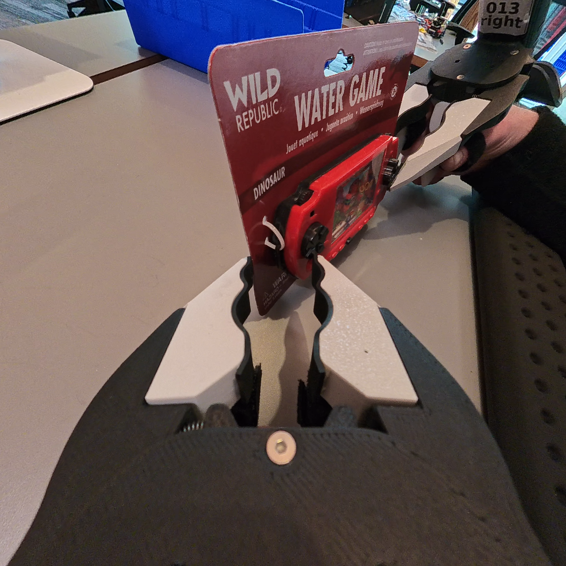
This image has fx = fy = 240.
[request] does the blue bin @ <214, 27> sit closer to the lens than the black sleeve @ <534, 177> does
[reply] no
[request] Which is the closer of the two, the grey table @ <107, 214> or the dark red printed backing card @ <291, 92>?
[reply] dark red printed backing card
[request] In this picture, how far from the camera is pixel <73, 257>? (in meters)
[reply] 0.177
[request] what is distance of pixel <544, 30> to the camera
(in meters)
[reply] 1.440
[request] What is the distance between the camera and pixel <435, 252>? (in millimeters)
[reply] 261
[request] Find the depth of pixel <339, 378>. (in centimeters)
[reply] 6.7
